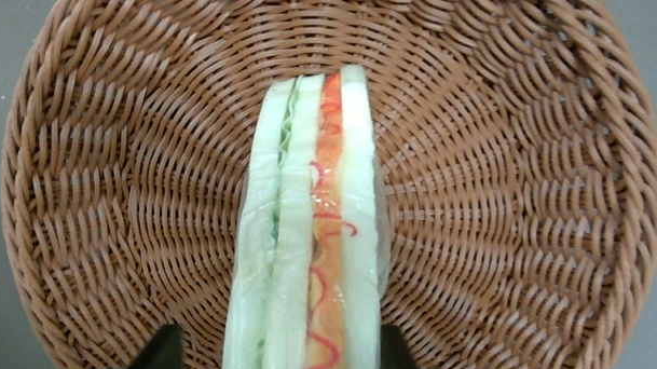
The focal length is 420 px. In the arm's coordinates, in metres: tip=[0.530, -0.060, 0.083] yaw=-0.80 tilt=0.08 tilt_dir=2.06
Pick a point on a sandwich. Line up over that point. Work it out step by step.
Sandwich: pixel (306, 262)
Spot straight below the gripper: (283, 338)
Gap right in the image ≈ 0.011 m
Gap up in the image ≈ 0.038 m
Image right, in the arm's axes = (cos(yaw), sin(yaw)) = (cos(-0.80), sin(-0.80)) = (0.697, -0.717)
Image up, in the arm's axes = (-sin(yaw), cos(yaw)) = (0.717, 0.697)
Move = gap right · image right + gap up · image up = 0.011 · (0.697, -0.717) + 0.038 · (0.717, 0.697) = (0.035, 0.019) m
Target = tip + move = (0.530, -0.060) + (0.035, 0.019) = (0.565, -0.041) m
Length of the move = √(0.035² + 0.019²) = 0.040 m
Already lined up (within 0.02 m)? 0.040 ≥ 0.02, so no
